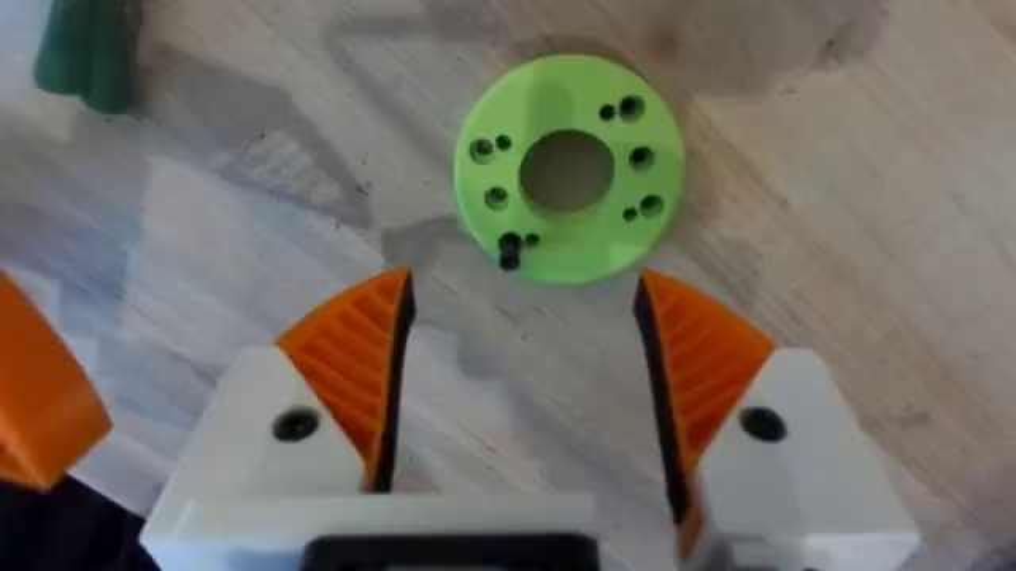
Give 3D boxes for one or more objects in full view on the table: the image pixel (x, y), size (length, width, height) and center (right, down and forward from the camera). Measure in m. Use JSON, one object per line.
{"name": "green disc with holes", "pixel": [604, 102], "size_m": [0.085, 0.085, 0.021], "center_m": [0.023, -0.045, 0.230]}

